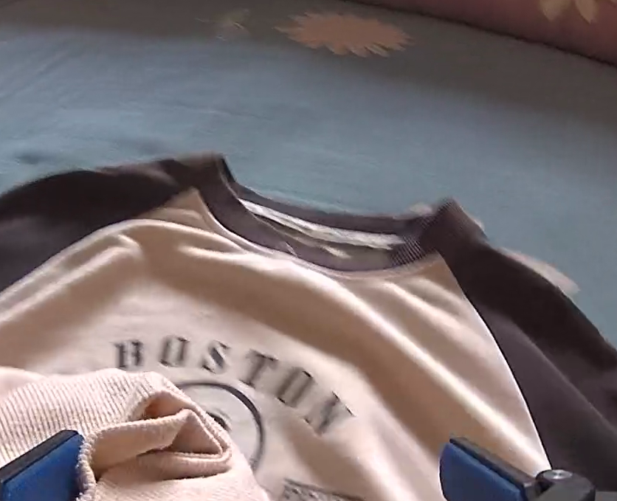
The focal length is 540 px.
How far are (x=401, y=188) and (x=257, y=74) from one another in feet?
0.724

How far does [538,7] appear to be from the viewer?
62.2 cm

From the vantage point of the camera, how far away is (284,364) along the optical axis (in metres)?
0.258

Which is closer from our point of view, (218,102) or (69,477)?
(69,477)

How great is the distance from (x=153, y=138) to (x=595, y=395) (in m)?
0.361

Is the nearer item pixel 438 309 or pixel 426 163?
pixel 438 309

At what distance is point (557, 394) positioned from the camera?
236 millimetres

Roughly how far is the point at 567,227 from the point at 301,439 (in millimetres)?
243

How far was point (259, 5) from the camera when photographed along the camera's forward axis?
696 mm

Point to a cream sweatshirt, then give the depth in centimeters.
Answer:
[225,314], 28.5 centimeters

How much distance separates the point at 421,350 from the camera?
0.253 meters

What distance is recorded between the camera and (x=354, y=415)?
0.232 metres

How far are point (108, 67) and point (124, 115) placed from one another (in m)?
0.132

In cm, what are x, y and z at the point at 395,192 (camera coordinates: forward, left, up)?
(37.2, -6.0, 4.0)

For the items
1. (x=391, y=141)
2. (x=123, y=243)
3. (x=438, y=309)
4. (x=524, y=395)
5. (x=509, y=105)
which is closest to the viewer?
(x=524, y=395)

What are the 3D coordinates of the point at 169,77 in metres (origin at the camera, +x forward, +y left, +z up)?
(0.514, 0.135, 0.174)

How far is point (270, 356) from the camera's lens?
264 millimetres

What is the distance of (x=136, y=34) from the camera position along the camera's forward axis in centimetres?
62.1

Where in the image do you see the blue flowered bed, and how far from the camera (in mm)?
(210, 115), 452 mm
